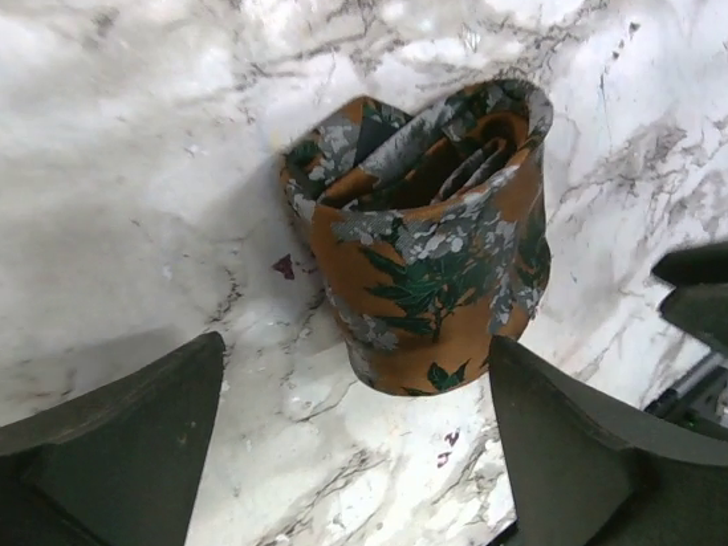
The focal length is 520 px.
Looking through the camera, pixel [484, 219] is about 0.143 m away.
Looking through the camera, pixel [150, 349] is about 0.157 m away.
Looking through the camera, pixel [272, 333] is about 0.181 m away.
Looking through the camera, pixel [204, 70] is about 0.148 m away.
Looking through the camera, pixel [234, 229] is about 0.164 m away.
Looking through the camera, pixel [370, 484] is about 0.230 m away.
